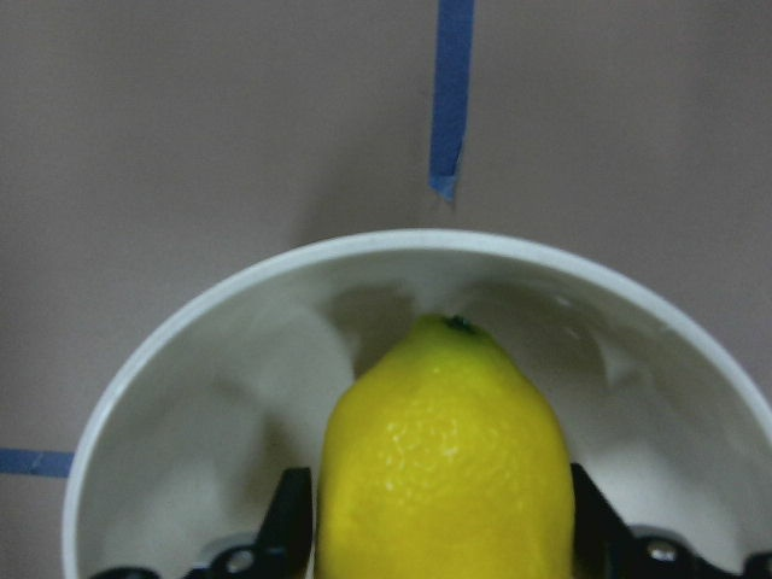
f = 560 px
(1) how far is the hand from the bowl at <221, 403> at the finger tips
In m, please. Round it.
Solution: 0.06 m
